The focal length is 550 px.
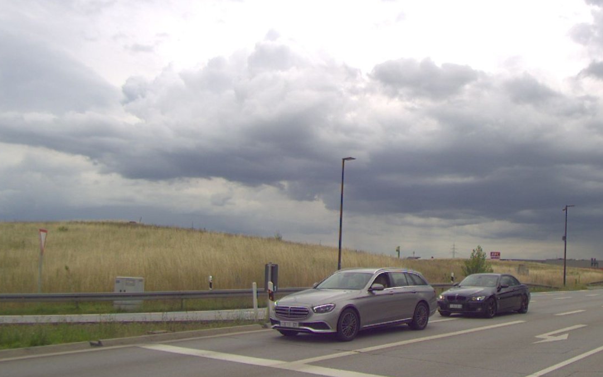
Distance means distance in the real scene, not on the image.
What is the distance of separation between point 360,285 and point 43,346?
20.4 feet

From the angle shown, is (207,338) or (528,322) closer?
(207,338)

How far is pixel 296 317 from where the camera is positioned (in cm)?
1095

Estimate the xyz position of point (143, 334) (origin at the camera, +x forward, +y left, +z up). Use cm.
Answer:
(1128, 324, -289)

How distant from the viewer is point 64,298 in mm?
24711

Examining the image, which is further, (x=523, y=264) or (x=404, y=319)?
(x=523, y=264)

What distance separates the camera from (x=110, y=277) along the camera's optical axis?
25615mm

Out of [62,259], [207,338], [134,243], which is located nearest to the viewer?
[207,338]

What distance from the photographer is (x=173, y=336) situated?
11206mm

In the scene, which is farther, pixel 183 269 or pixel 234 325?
pixel 183 269

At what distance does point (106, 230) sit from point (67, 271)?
19.9 metres

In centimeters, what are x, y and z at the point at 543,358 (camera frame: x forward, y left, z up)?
(831, -386, -259)

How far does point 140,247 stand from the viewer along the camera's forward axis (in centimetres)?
3600

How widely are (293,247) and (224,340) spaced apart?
95.2ft

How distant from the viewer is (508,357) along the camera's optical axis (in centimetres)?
847

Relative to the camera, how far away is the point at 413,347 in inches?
376

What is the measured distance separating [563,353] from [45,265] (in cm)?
2734

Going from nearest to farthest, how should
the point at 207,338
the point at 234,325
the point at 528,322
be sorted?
1. the point at 207,338
2. the point at 234,325
3. the point at 528,322

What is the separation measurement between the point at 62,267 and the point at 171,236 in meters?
15.7

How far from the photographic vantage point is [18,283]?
87.9 feet

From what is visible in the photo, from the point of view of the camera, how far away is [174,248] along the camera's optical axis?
35.4 metres

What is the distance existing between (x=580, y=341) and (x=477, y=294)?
20.4ft

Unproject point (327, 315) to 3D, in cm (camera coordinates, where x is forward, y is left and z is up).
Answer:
(1088, -52, -247)
